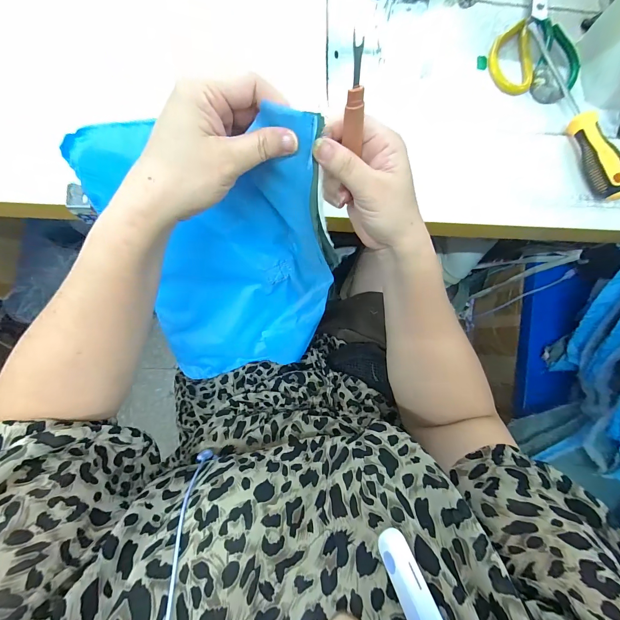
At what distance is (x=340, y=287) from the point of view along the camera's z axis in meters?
0.636

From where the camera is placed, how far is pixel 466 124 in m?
0.464

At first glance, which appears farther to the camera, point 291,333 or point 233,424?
point 291,333

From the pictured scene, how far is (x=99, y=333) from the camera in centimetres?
23.1

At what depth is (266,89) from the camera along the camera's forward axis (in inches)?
7.85

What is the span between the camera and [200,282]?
1.233 feet

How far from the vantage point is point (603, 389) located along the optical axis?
43.5 cm

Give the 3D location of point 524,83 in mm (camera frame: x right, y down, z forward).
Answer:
(275, -289, 403)

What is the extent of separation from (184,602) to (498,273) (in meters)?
0.694

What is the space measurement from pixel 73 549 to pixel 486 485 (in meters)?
0.291

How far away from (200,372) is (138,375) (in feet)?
2.302

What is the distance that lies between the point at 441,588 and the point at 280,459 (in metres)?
0.129

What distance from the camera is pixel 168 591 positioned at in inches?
6.34

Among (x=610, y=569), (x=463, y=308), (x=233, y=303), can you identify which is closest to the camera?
(x=610, y=569)

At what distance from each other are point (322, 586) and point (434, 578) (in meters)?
0.065

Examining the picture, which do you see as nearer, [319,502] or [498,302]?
[319,502]

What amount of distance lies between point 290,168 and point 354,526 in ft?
0.840

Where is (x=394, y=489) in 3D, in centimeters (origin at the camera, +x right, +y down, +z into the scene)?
(5.7, 12.2, 20.5)

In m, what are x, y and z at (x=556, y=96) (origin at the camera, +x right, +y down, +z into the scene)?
(0.312, -0.270, 0.400)

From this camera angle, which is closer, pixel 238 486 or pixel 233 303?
pixel 238 486

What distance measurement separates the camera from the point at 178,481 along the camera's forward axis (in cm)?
25.7

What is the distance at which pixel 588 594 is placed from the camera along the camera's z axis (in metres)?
0.171

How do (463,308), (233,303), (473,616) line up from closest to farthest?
(473,616) < (233,303) < (463,308)
